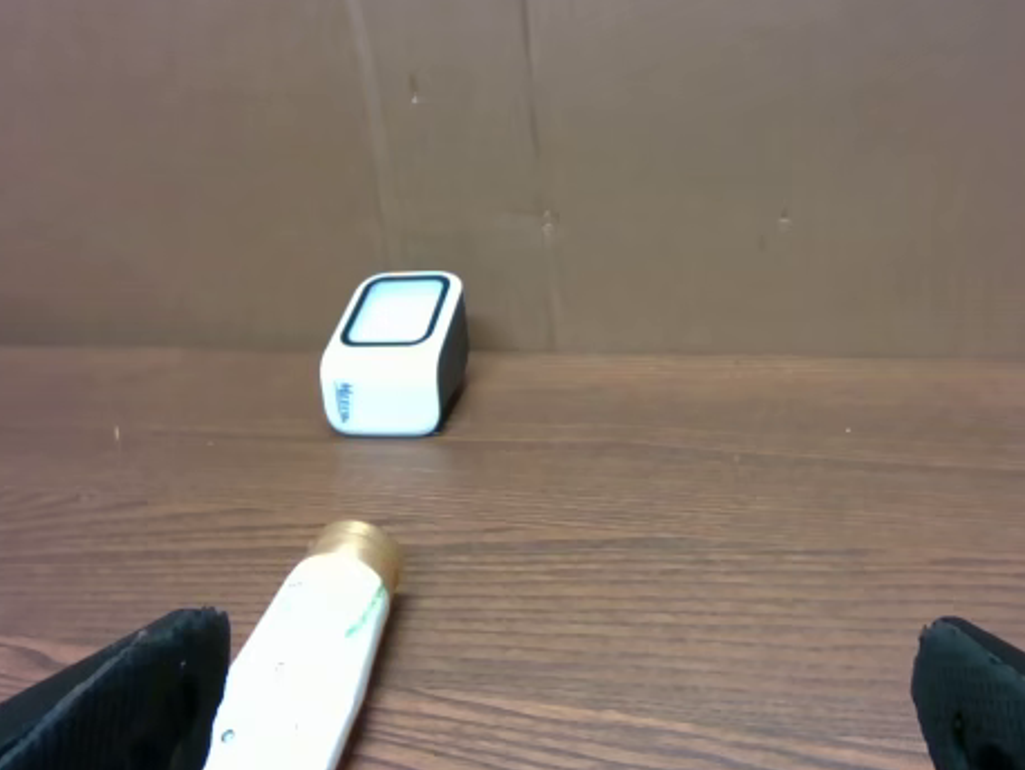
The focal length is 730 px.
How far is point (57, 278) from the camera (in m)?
0.773
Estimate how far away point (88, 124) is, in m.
0.683
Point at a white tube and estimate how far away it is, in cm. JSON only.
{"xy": [296, 681], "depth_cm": 29.0}
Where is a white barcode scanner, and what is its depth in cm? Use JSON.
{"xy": [395, 354], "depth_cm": 52.3}
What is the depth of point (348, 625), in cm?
31.5
